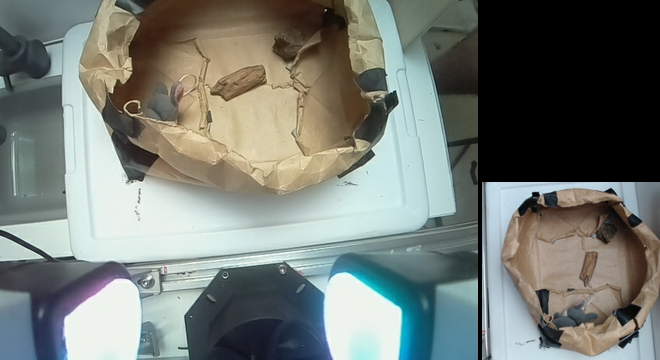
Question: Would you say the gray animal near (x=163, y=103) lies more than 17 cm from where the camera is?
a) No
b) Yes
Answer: b) Yes

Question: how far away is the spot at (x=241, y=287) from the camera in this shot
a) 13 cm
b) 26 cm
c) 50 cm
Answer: b) 26 cm

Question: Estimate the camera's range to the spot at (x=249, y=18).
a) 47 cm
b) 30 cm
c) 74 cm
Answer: b) 30 cm

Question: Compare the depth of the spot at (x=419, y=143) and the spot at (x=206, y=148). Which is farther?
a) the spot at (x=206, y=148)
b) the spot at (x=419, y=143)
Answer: b) the spot at (x=419, y=143)

